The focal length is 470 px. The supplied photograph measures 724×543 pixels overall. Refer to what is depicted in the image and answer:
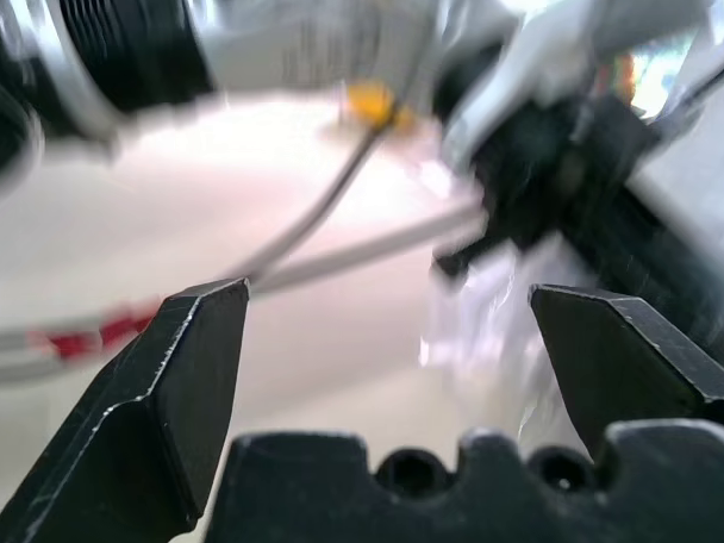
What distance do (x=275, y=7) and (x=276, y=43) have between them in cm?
1.2

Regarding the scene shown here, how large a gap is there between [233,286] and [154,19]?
0.405 feet

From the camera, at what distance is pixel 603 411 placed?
7.8cm

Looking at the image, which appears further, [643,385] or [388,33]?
[388,33]

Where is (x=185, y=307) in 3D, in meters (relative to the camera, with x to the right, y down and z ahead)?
(-0.028, 0.006, 0.075)

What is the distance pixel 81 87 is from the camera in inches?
6.56

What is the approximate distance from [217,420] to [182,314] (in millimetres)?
19

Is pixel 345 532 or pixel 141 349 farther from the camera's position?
pixel 141 349

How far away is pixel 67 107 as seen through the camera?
0.171 metres

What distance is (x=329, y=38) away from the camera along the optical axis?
0.582 ft

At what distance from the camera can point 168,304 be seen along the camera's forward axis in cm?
7.6

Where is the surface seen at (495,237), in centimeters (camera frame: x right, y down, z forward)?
(5.4, -1.4, 19.1)

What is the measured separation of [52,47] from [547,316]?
0.177 metres

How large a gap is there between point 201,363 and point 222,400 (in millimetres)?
11

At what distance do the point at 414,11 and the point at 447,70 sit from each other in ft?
0.079

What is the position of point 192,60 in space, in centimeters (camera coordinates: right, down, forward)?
(-6.3, -7.9, 17.3)

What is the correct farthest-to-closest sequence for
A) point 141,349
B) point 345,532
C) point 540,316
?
point 540,316 > point 141,349 > point 345,532

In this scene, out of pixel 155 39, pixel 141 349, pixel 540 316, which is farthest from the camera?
pixel 155 39

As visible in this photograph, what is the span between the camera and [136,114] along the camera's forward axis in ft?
0.607

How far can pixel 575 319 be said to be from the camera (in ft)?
0.289

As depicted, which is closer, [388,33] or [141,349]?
[141,349]

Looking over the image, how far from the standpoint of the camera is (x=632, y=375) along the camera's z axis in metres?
0.070

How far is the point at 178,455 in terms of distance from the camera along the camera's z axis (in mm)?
62
